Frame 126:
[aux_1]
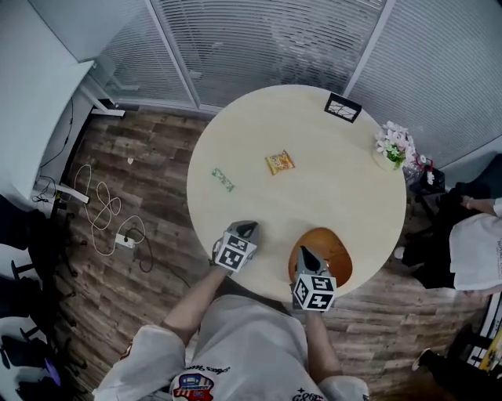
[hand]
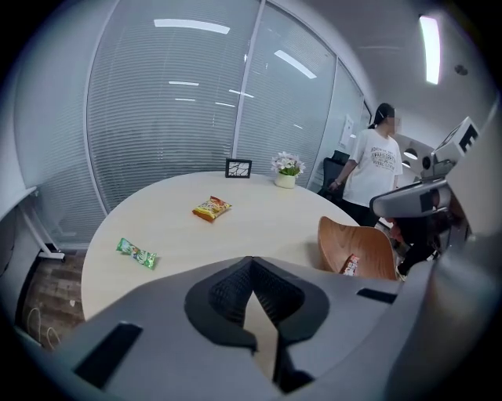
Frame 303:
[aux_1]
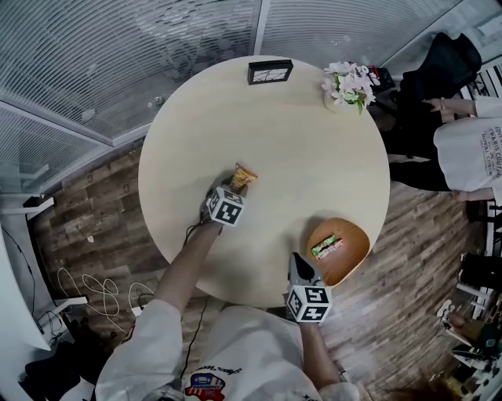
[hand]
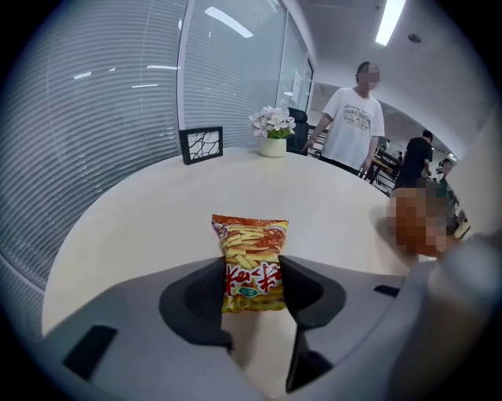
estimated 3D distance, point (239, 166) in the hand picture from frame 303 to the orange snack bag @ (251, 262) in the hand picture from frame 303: 32.3 cm
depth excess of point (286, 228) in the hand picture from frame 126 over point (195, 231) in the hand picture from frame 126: 6.7 cm
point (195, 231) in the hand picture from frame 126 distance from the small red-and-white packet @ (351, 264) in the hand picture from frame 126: 39.6 cm
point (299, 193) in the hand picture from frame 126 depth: 64.2 cm
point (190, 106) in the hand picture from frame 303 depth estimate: 45.3 cm
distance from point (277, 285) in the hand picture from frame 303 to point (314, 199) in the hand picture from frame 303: 21.7 cm
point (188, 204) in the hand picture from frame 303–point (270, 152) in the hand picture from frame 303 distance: 38.1 cm
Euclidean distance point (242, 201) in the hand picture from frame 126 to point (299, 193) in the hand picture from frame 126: 35.5 cm
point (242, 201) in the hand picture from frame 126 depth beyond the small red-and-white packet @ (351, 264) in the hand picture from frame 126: 25.6 cm
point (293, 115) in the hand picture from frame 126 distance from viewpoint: 91.7 cm
